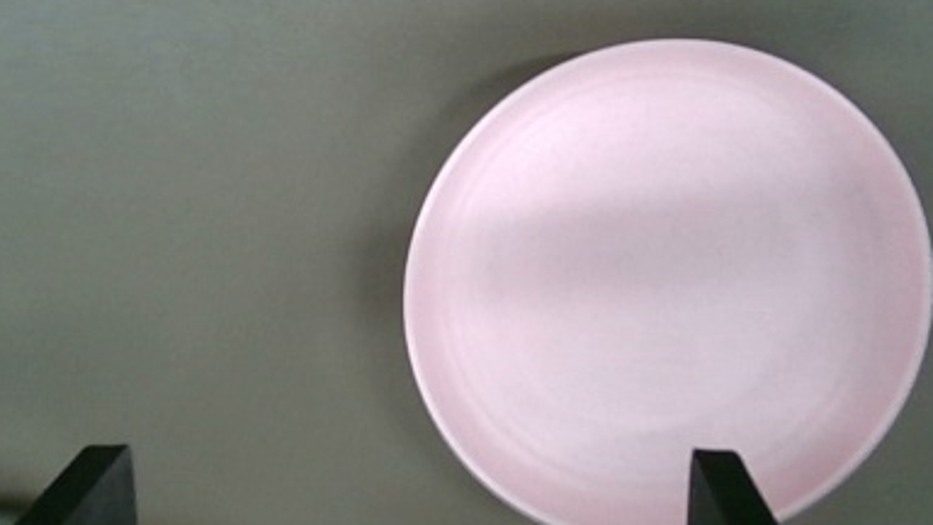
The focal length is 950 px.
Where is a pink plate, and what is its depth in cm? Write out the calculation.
Pixel: (669, 258)
Endpoints: (415, 365), (923, 215)
Size in pixels = √((923 − 415)² + (365 − 215)²) = 530 px
Physical size ≈ 20.0 cm
Depth = focal length × physical size ÷ size in pixels = 950 × 20.0 ÷ 530 = 35.8 cm
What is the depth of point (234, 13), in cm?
35.8
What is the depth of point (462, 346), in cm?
37.1
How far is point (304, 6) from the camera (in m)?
0.36
